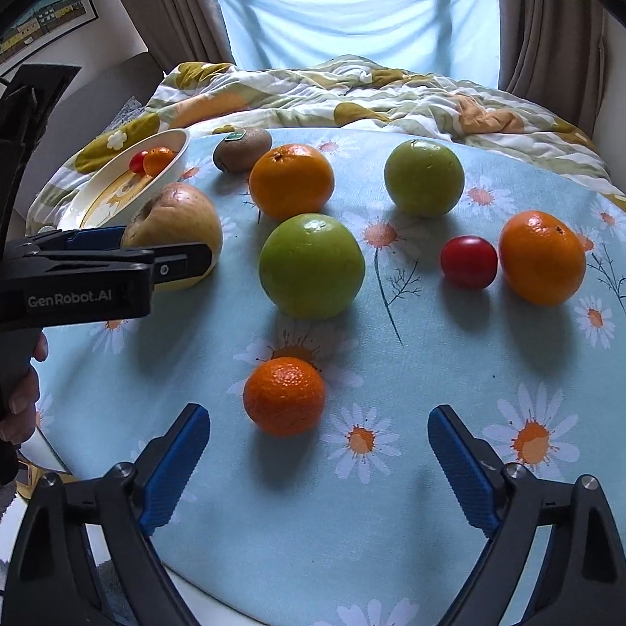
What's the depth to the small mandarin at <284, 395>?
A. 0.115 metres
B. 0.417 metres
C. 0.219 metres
A
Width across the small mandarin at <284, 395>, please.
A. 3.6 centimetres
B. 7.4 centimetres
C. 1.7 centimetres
A
